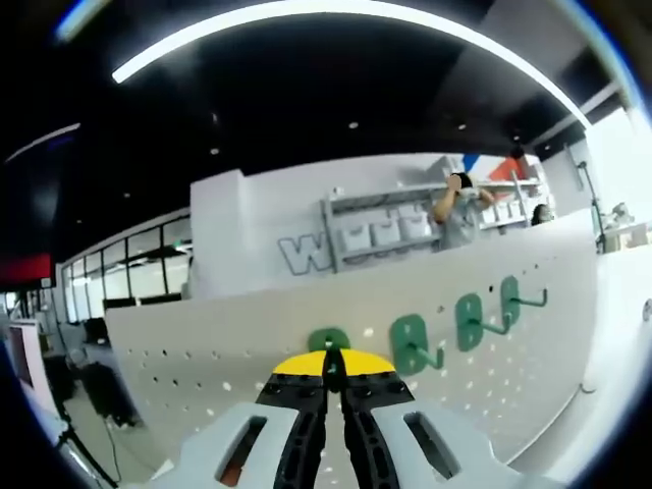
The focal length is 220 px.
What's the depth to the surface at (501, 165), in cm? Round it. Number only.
292
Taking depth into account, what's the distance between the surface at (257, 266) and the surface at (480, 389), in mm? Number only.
2550
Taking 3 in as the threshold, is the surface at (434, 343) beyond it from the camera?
Yes
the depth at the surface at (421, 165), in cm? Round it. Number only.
280
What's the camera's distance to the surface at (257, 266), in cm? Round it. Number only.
247
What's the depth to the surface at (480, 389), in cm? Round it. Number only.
12
